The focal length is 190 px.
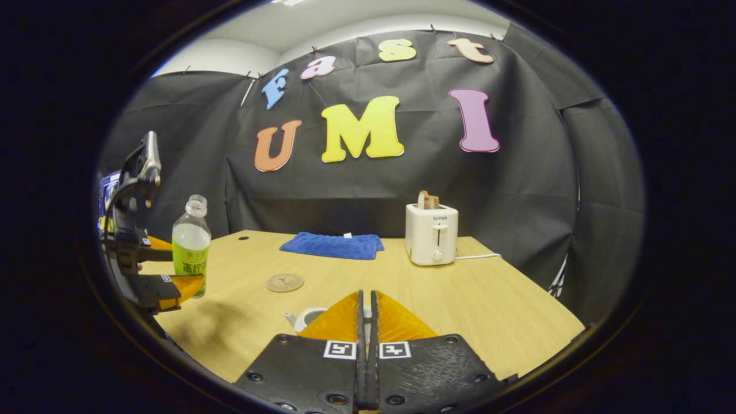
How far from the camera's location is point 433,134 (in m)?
0.588

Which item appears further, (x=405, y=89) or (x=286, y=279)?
(x=405, y=89)

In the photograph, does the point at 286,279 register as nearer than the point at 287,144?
Yes

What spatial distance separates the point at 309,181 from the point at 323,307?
0.623 m

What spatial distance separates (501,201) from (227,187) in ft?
4.742

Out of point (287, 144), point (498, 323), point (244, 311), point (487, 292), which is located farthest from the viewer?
point (287, 144)

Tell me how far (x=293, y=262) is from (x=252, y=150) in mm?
844

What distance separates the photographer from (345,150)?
715mm

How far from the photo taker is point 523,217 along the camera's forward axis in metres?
0.510

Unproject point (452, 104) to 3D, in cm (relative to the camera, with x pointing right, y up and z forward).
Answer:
(31.8, 46.6, 53.3)

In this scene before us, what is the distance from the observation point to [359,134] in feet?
2.257

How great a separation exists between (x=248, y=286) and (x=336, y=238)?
392 mm

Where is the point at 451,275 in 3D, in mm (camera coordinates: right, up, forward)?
(191, -168, 373)

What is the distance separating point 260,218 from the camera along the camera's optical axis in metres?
0.866

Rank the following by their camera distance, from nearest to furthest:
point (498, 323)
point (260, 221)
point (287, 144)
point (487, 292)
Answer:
point (498, 323)
point (487, 292)
point (287, 144)
point (260, 221)

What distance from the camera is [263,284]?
327 mm

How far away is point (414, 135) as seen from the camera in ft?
2.030

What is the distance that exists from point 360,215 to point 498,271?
533 millimetres

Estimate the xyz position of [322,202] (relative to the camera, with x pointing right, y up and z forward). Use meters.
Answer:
(-0.196, 0.044, 0.747)

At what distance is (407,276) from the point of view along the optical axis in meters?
0.394

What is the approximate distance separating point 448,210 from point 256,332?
0.498 m

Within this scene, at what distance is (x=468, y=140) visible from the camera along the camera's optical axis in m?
0.535

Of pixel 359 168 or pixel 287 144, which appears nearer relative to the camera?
pixel 359 168
